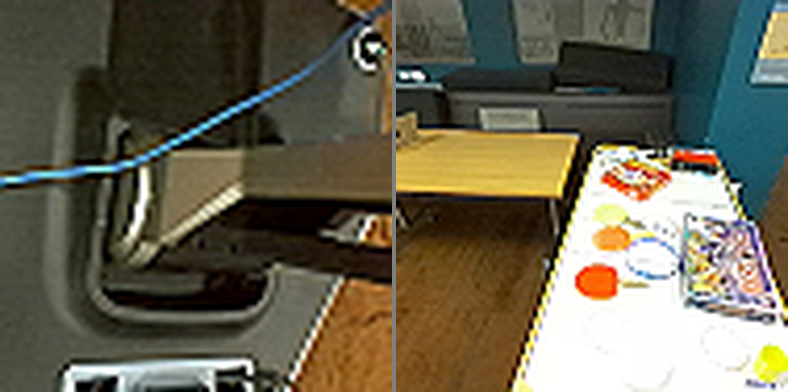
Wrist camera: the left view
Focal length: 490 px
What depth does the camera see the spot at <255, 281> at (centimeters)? Approximately 54.1 centimeters.
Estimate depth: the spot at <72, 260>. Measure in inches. Approximately 16.5 inches.
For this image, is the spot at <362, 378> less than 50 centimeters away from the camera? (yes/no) No.
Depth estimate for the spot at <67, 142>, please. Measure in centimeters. Approximately 43.4 centimeters.
